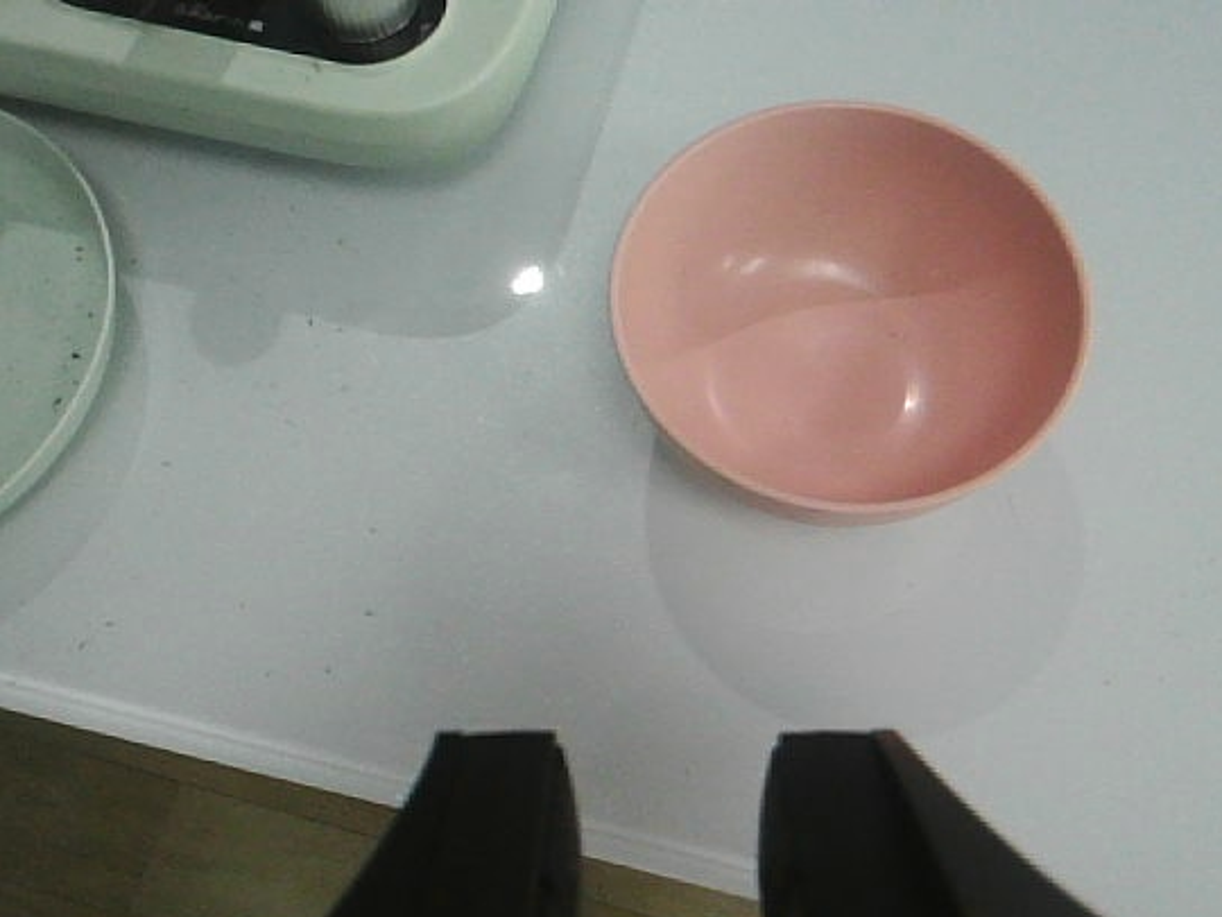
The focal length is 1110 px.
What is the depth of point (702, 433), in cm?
34.2
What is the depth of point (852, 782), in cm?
10.3
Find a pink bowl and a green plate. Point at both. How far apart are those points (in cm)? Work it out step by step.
Pink bowl: pixel (847, 300), depth: about 36.8 cm
Green plate: pixel (19, 250), depth: about 38.2 cm
Gap in the image plane: about 28.0 cm
Depth gap = 38.2 - 36.8 = 1.4 cm
Straight-line distance = sqrt(gap in the image plane^2 + depth gap^2) = sqrt(28.0^2 + 1.4^2) = 28.0 cm
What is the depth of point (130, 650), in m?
0.34
